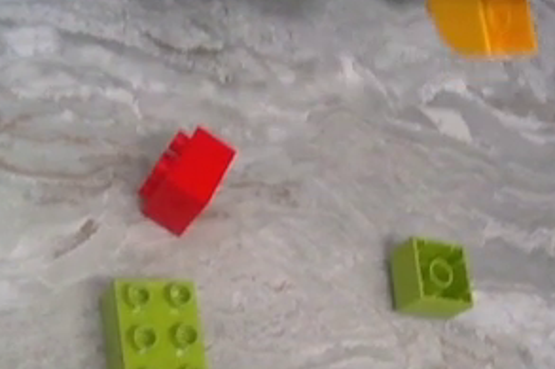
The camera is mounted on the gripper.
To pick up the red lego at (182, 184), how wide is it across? about 2.5 centimeters
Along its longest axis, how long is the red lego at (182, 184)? about 4.1 centimeters
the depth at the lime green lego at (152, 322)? about 27.1 centimeters
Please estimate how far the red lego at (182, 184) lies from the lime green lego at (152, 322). about 5.5 centimeters
